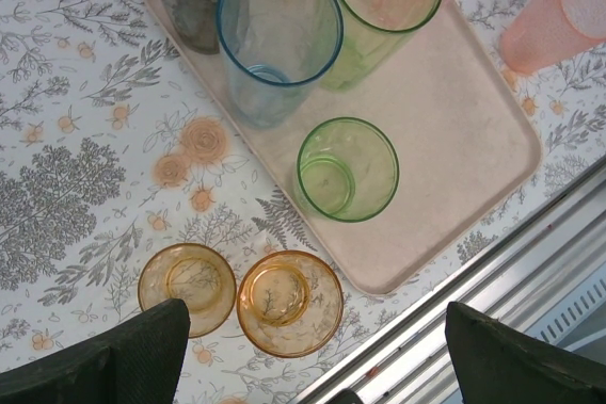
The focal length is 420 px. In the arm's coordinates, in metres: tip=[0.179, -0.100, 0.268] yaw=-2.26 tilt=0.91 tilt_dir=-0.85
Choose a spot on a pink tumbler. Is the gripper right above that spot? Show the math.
Pink tumbler: at (552, 31)
Going straight down, the gripper lands at: (264, 281)
Gap right in the picture ≈ 0.261 m
Gap up in the picture ≈ 0.233 m
Picture right, in the arm's axes = (cos(yaw), sin(yaw)) = (cos(-2.26), sin(-2.26)) = (-0.636, -0.772)
Picture up, in the arm's axes = (-sin(yaw), cos(yaw)) = (0.772, -0.636)
Move = gap right × picture right + gap up × picture up = 0.261 × (-0.636, -0.772) + 0.233 × (0.772, -0.636) = (0.014, -0.350) m
Target = tip + move = (0.179, -0.100) + (0.014, -0.350) = (0.193, -0.450) m
Distance to move = √(0.014² + (-0.350)²) = 0.350 m
Lined up (within 0.02 m)? 0.350 ≥ 0.02, so no
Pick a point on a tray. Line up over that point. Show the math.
Tray: at (466, 143)
Going straight down, the gripper lands at: (264, 281)
Gap right in the picture ≈ 0.217 m
Gap up in the picture ≈ 0.147 m
Picture right, in the arm's axes = (cos(yaw), sin(yaw)) = (cos(-2.26), sin(-2.26)) = (-0.636, -0.772)
Picture up, in the arm's axes = (-sin(yaw), cos(yaw)) = (0.772, -0.636)
Move = gap right × picture right + gap up × picture up = 0.217 × (-0.636, -0.772) + 0.147 × (0.772, -0.636) = (-0.025, -0.261) m
Target = tip + move = (0.179, -0.100) + (-0.025, -0.261) = (0.154, -0.361) m
Distance to move = √((-0.025)² + (-0.261)²) = 0.262 m
Lined up to begin with (within 0.02 m)? 0.262 ≥ 0.02, so no
